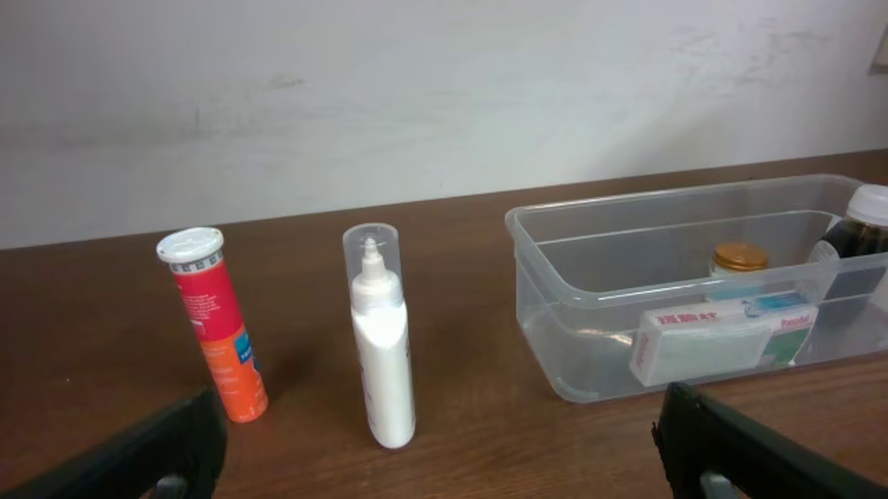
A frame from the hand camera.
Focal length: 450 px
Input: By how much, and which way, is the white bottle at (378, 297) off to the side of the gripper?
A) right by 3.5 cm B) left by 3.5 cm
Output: B
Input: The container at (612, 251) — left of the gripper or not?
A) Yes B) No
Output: B
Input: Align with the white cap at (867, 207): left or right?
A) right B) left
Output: A
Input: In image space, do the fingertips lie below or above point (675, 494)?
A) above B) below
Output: A
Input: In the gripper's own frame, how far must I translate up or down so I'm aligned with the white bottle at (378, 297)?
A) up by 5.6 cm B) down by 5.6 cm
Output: B
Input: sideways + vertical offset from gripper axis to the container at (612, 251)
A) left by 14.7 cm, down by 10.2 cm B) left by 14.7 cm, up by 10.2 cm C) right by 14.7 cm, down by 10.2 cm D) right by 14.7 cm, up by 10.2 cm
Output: C
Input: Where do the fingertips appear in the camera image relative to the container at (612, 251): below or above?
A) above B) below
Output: B
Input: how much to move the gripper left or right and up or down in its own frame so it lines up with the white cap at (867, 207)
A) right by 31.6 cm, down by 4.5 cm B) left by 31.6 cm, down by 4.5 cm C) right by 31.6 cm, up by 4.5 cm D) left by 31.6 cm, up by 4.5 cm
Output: A
